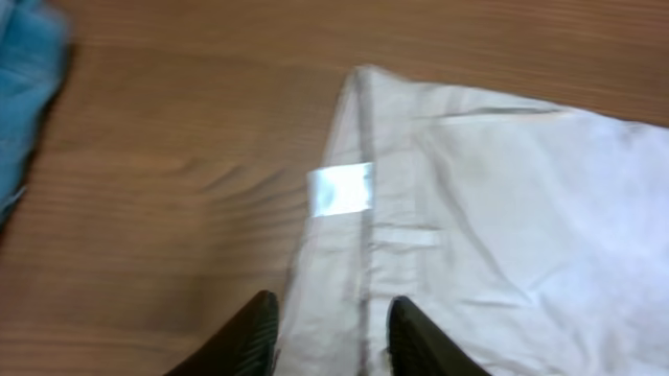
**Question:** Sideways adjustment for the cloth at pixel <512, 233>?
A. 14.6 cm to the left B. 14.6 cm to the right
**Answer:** B.

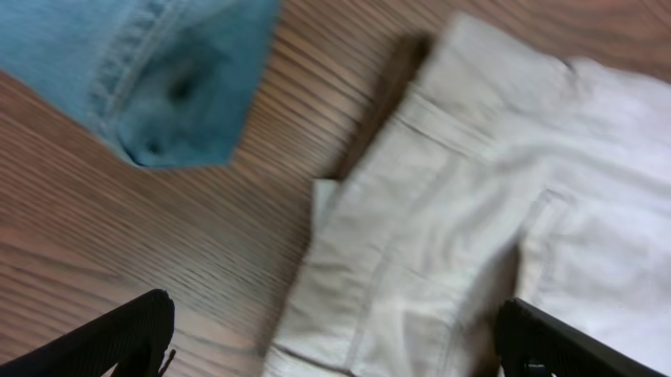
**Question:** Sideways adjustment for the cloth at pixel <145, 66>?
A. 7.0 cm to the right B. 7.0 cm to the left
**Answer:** B.

